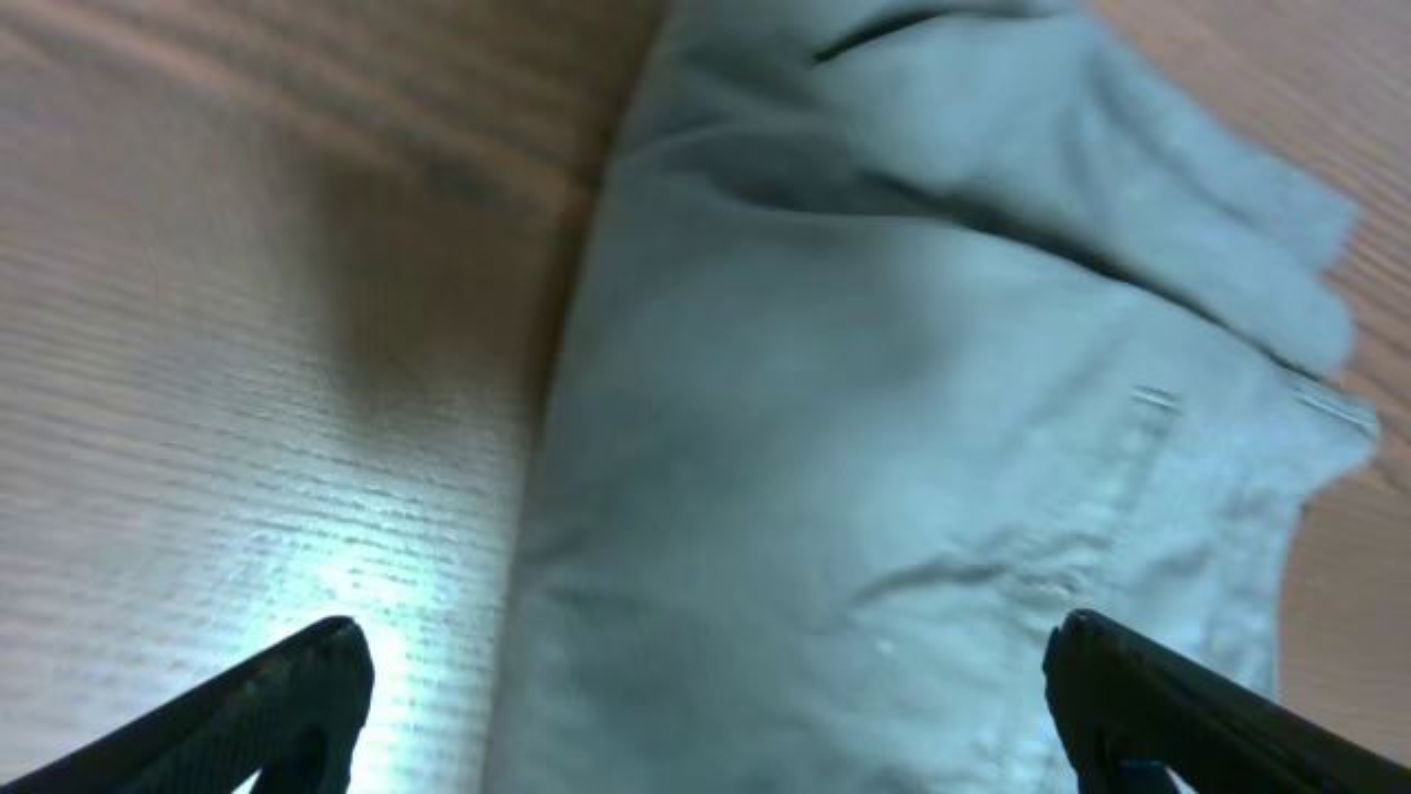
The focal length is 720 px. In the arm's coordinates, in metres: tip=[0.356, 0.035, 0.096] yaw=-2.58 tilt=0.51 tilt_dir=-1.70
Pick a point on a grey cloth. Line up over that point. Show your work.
Grey cloth: at (949, 415)
Going straight down, the gripper lands at: (575, 494)
Offset right in the picture ≈ 0.118 m
Offset up in the picture ≈ 0.019 m
Picture right, in the arm's axes = (cos(yaw), sin(yaw)) = (cos(-2.58), sin(-2.58)) = (-0.846, -0.533)
Picture up, in the arm's axes = (-sin(yaw), cos(yaw)) = (0.533, -0.846)
Move = offset right × picture right + offset up × picture up = 0.118 × (-0.846, -0.533) + 0.019 × (0.533, -0.846) = (-0.090, -0.079) m
Target = tip + move = (0.356, 0.035) + (-0.090, -0.079) = (0.266, -0.044) m
Distance to move = √((-0.090)² + (-0.079)²) = 0.120 m
Lined up to begin with (within 0.02 m)? 0.120 ≥ 0.02, so no
